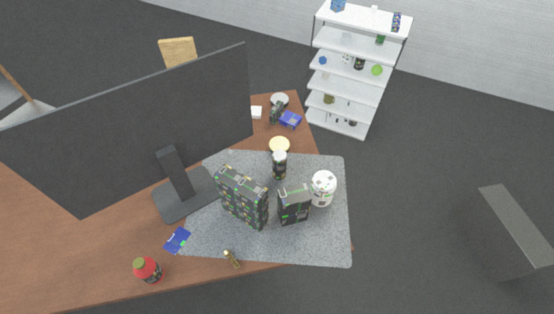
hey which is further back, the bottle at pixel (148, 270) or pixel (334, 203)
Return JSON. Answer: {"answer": "pixel (334, 203)"}
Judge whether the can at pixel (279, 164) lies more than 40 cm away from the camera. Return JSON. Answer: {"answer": true}
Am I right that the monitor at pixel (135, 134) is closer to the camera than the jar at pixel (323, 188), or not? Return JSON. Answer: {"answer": true}
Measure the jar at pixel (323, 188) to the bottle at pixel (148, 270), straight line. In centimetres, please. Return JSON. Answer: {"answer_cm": 56.9}
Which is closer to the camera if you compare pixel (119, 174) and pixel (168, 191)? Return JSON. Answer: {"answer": "pixel (119, 174)"}
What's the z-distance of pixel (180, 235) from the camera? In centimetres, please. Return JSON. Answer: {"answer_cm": 95.1}
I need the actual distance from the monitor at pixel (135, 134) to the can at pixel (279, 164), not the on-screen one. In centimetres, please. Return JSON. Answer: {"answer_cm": 46.5}
